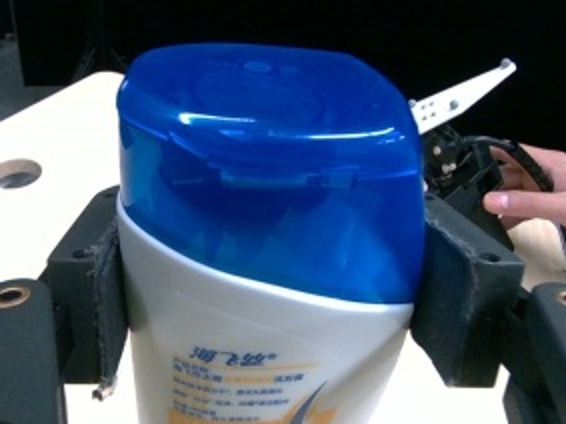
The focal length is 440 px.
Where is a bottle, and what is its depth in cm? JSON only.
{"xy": [265, 215], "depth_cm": 6.5}
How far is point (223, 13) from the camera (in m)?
1.224
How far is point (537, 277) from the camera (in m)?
0.399
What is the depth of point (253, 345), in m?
0.072
